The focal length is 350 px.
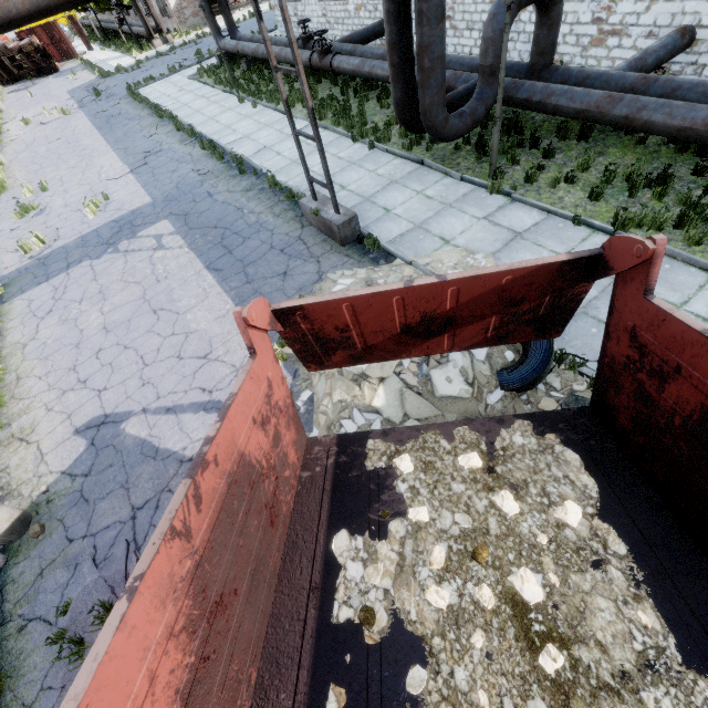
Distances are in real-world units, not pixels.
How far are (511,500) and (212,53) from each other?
32979 millimetres

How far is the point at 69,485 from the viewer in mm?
5961

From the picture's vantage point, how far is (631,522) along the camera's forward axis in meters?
2.58

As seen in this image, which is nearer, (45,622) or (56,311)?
(45,622)

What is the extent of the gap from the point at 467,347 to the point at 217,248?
7.80 m

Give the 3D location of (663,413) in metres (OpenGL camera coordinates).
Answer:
(2.20, -0.42, -2.52)

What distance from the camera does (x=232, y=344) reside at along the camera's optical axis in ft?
23.5

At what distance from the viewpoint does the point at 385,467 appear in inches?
135

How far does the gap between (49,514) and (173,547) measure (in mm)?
5915

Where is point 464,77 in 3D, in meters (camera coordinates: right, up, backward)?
(3.06, 7.68, -9.84)

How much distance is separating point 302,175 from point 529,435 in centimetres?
1049

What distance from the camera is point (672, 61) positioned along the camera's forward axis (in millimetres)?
9508

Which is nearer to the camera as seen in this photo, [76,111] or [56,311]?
[56,311]

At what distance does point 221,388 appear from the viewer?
6.54m

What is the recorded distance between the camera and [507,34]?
6.70m

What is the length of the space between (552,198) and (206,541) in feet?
29.8

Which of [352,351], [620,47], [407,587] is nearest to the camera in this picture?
[407,587]

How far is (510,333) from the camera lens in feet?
12.9

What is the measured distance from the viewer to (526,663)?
204 cm

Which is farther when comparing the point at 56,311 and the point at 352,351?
the point at 56,311

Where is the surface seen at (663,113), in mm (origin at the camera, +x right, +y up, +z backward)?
(6015, 4681, -6887)

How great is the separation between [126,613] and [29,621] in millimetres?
5507

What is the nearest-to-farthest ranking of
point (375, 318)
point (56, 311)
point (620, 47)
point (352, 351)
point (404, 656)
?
point (404, 656) < point (375, 318) < point (352, 351) < point (56, 311) < point (620, 47)
